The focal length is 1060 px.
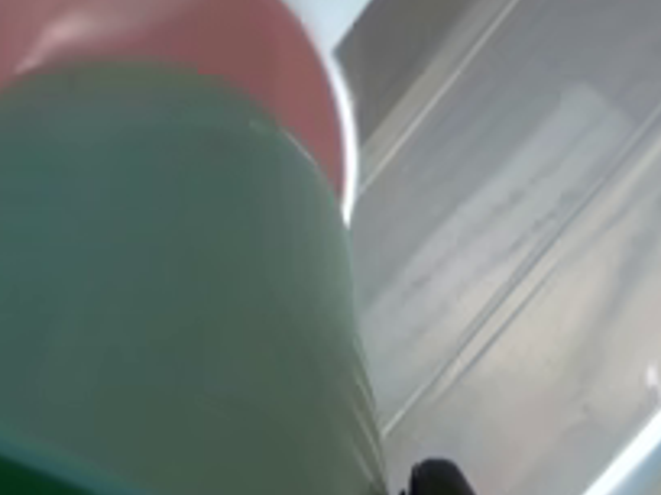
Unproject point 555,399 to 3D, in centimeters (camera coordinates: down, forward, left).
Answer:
(3.8, 27.0, -5.7)

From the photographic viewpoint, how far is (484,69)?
0.24 metres

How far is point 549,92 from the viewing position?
0.24 metres

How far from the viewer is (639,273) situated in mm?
258

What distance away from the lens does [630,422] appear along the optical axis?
27.2cm

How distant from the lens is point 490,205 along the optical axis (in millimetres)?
252

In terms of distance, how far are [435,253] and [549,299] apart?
3.1 centimetres

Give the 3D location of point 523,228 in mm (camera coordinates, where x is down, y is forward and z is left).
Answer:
(-5, 254, -47)

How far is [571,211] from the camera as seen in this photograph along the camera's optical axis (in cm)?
25.3

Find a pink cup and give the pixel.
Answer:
(95, 43)

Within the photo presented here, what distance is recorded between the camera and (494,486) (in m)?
0.28

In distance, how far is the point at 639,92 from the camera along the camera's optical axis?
24.3 centimetres

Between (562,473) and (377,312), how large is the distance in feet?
0.22
